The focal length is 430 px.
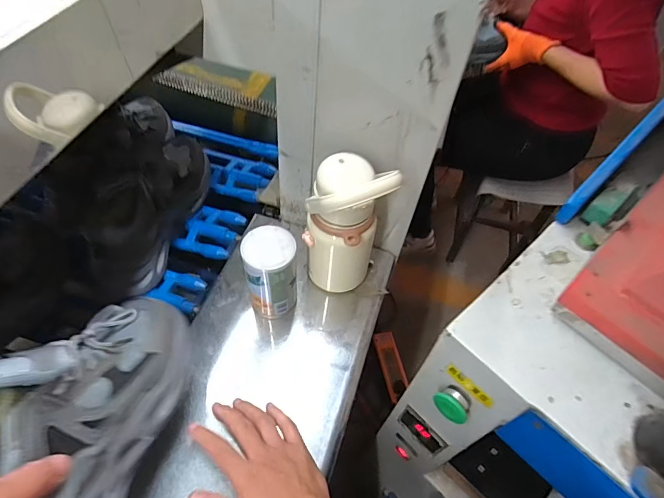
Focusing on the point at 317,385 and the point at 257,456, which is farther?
the point at 317,385

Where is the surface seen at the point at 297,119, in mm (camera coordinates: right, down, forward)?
(-42, -160, 526)

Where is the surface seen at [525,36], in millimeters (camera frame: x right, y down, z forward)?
(423, -463, 932)

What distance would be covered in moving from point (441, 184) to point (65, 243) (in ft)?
4.988

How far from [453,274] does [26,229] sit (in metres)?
1.296

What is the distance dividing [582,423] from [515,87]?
0.948 metres

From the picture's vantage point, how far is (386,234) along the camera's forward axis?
0.641 meters

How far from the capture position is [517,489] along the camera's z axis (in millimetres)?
641

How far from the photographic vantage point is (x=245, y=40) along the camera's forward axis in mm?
466

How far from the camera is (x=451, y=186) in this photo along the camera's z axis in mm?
1824

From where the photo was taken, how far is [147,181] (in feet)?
1.916

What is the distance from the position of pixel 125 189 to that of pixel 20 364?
31.7 cm

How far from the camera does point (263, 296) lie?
55.2 cm

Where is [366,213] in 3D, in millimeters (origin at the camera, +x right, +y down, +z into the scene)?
(41, -43, 519)

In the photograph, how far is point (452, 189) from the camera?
1.834m

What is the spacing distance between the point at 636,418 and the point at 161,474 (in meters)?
0.479

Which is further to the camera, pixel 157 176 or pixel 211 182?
pixel 211 182

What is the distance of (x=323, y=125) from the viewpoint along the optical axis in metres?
0.521

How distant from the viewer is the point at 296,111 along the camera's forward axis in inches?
20.42

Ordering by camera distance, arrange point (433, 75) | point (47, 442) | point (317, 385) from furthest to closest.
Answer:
point (317, 385) → point (433, 75) → point (47, 442)

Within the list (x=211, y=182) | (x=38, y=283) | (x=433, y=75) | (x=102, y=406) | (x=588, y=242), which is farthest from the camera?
(x=211, y=182)

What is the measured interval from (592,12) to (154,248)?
0.910m

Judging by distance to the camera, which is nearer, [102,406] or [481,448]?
[102,406]
